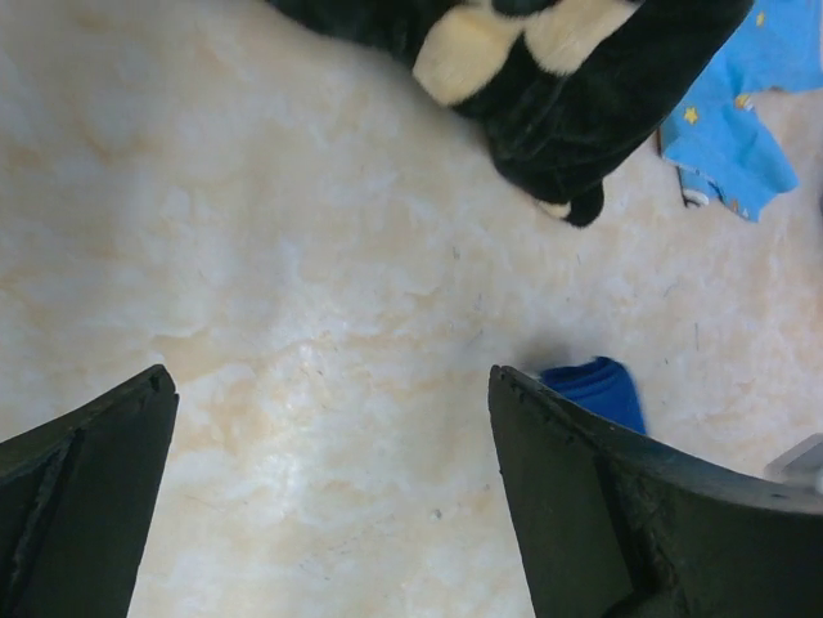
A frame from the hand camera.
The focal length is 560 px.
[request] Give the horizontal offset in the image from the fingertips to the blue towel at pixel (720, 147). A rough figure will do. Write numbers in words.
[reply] thirty centimetres right
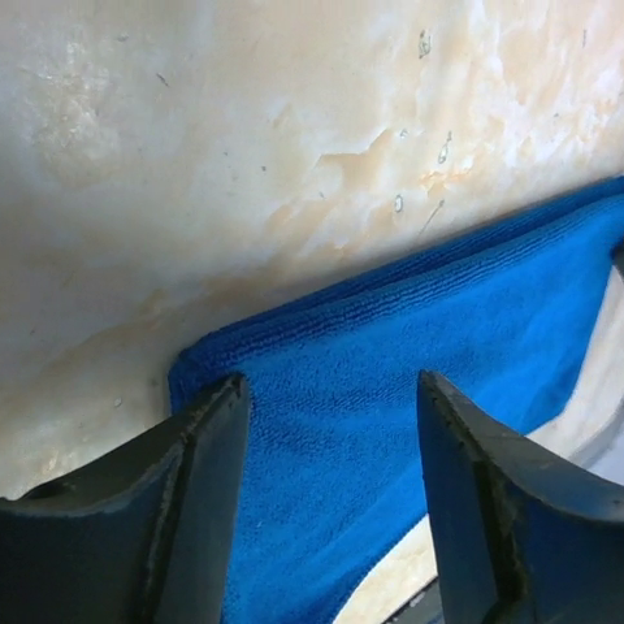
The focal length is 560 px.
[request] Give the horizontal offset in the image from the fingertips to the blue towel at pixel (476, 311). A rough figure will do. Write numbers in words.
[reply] six centimetres right
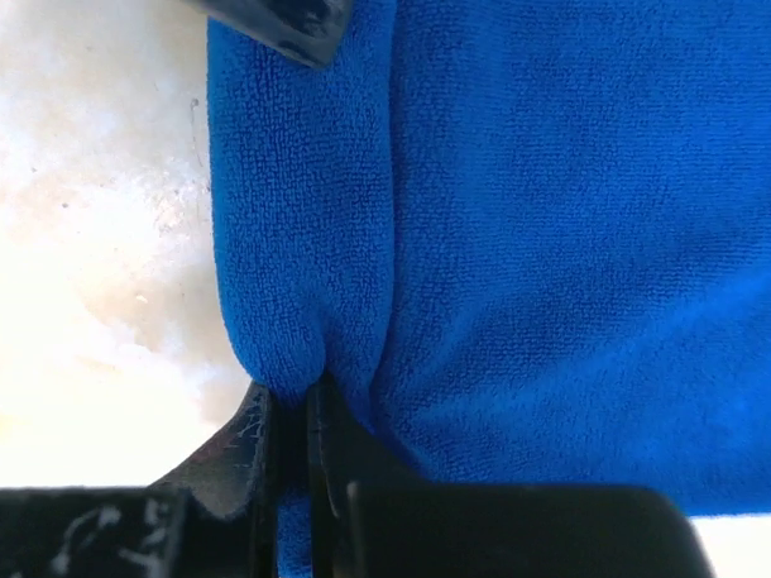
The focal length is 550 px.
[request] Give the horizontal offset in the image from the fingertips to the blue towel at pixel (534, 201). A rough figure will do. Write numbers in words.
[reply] six centimetres right
